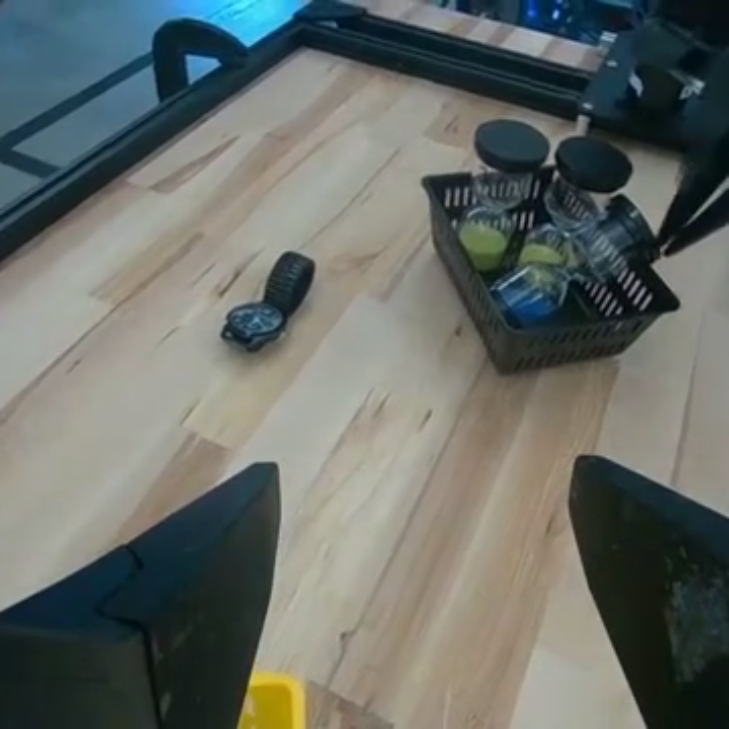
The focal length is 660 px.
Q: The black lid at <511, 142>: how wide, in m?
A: Roughly 0.044 metres.
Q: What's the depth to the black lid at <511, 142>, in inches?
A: Roughly 15.6 inches.
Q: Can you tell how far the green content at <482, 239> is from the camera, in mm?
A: Roughly 437 millimetres.
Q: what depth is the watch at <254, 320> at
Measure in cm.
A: Roughly 39.9 centimetres.
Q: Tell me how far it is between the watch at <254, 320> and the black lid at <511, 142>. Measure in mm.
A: Roughly 190 millimetres.
